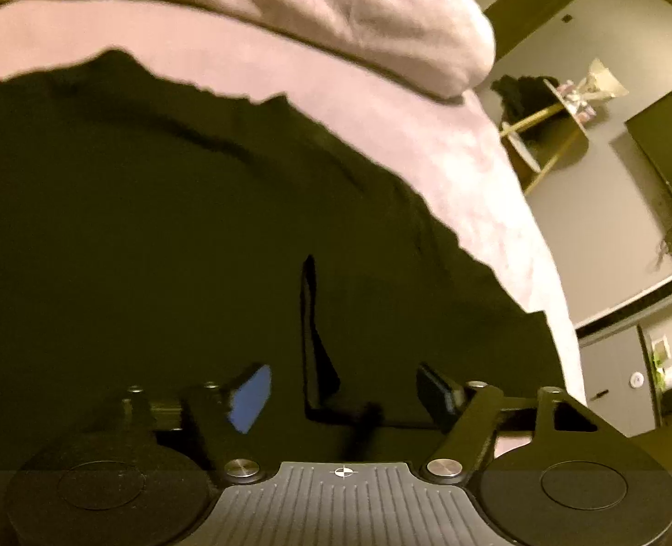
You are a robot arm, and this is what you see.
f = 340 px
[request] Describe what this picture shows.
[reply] A gripper is held over a large piece of dark fabric lying on a pale pink, soft-looking surface, with a wall, a small shelf holding things and a grey cabinet in the background.
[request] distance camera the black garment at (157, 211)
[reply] roughly 0.161 m
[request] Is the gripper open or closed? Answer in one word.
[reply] Open
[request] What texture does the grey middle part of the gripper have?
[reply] It has a row of parallel raised ridges.
